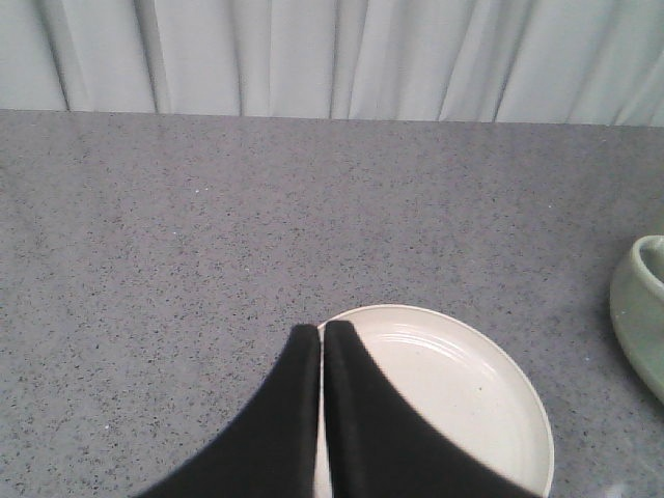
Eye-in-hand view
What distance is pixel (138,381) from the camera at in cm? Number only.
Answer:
41.1
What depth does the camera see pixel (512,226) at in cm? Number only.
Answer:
57.8
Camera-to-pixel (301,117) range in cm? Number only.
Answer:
74.1
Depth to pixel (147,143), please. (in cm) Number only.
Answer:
67.2
